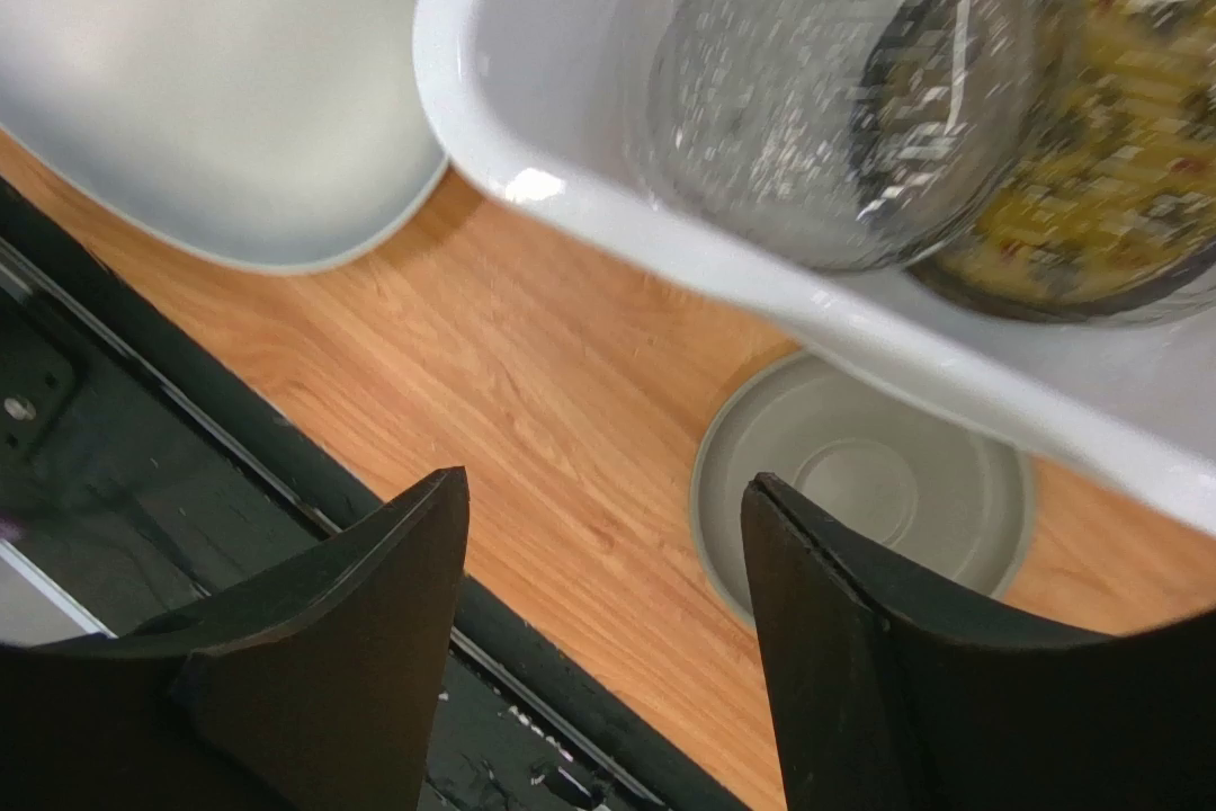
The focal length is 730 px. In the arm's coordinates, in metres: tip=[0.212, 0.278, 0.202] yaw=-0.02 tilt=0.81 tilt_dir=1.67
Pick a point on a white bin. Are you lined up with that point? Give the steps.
White bin: at (1180, 407)
Where the gripper would land, going straight down: (655, 410)
Gap right in the image ≈ 0.192 m
Gap up in the image ≈ 0.007 m
Image right, in the arm's axes = (cos(yaw), sin(yaw)) = (cos(-0.02), sin(-0.02)) = (1.000, -0.020)
Image up, in the arm's axes = (-sin(yaw), cos(yaw)) = (0.020, 1.000)
Move = gap right × image right + gap up × image up = 0.192 × (1.000, -0.020) + 0.007 × (0.020, 1.000) = (0.192, 0.003) m
Target = tip + move = (0.212, 0.278) + (0.192, 0.003) = (0.404, 0.281) m
Length of the move = √(0.192² + 0.003²) = 0.192 m
Lined up (within 0.02 m)? 0.192 ≥ 0.02, so no
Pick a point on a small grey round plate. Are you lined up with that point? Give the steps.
Small grey round plate: at (914, 480)
Where the gripper would land, going straight down: (655, 410)
Gap right in the image ≈ 0.117 m
Gap up in the image ≈ -0.031 m
Image right, in the arm's axes = (cos(yaw), sin(yaw)) = (cos(-0.02), sin(-0.02)) = (1.000, -0.020)
Image up, in the arm's axes = (-sin(yaw), cos(yaw)) = (0.020, 1.000)
Move = gap right × image right + gap up × image up = 0.117 × (1.000, -0.020) + (-0.031) × (0.020, 1.000) = (0.116, -0.033) m
Target = tip + move = (0.212, 0.278) + (0.116, -0.033) = (0.328, 0.245) m
Length of the move = √(0.116² + (-0.033)²) = 0.121 m
Lined up (within 0.02 m)? 0.121 ≥ 0.02, so no
